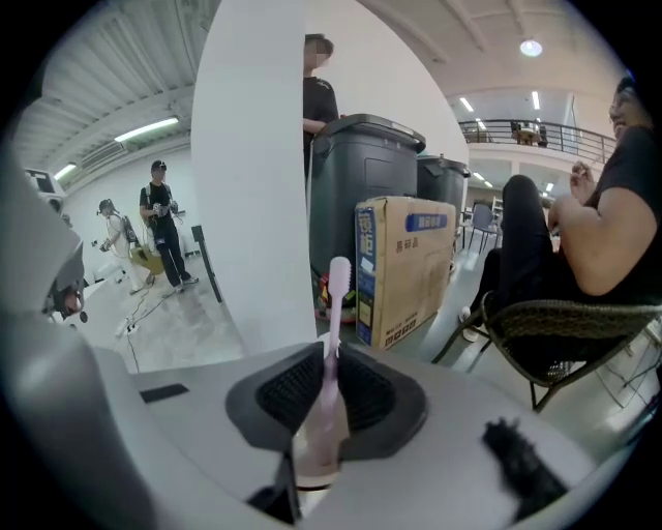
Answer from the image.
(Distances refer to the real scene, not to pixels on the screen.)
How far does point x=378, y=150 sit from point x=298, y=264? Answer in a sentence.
The real-world distance between point x=298, y=264 and point x=378, y=150 is approximately 593 mm.
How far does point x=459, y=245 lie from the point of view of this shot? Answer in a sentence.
Looking through the camera, point x=459, y=245 is about 2453 mm away.
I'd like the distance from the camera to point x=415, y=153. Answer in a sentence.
Point x=415, y=153 sits 675 mm from the camera.
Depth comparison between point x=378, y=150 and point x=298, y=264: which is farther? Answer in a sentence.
Of point x=378, y=150 and point x=298, y=264, the camera is farther from point x=378, y=150.
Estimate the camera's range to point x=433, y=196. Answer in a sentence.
Along the camera's viewing axis, point x=433, y=196 is 996 mm out.
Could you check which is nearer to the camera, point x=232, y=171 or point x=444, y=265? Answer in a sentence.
Looking at point x=232, y=171 and point x=444, y=265, the camera sits closer to point x=232, y=171.
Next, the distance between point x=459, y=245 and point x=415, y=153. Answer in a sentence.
Measured point to point, point x=459, y=245 and point x=415, y=153 are 2639 mm apart.
